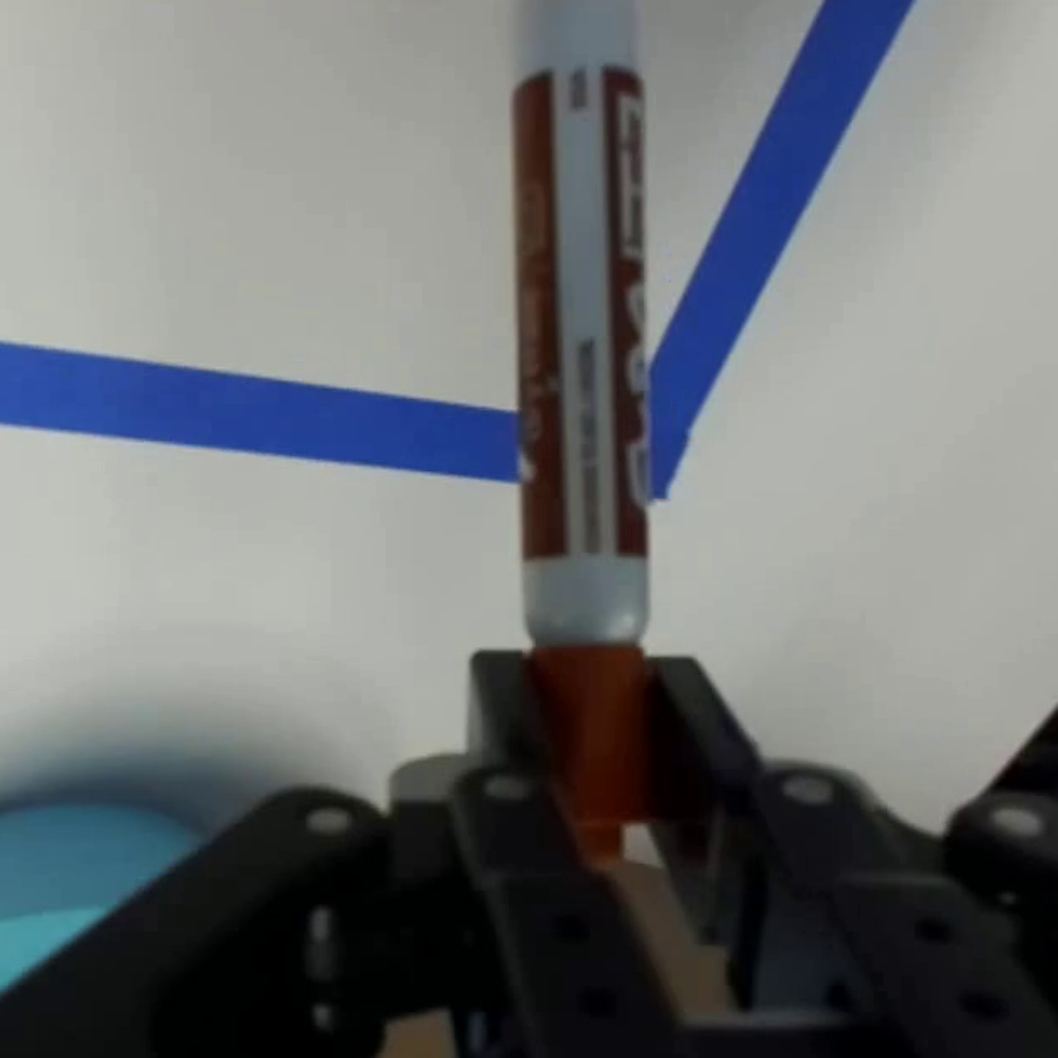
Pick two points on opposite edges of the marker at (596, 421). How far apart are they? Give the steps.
True size: about 1.6 cm
Edges: (518, 423), (644, 421)
Size in pixels = sqrt((644 - 518)^2 + (423 - 421)^2) = 126 px
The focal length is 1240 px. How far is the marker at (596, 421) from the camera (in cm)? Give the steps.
Depth = focal length * true size / size in pixels = 1240 * 1.6 / 126 = 15.7 cm
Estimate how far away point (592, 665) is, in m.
0.16
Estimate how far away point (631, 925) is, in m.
0.10
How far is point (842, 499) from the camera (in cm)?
40.5
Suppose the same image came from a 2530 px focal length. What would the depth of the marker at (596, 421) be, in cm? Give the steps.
Depth = focal length * true size / size in pixels = 2530 * 1.6 / 126 = 32.1 cm
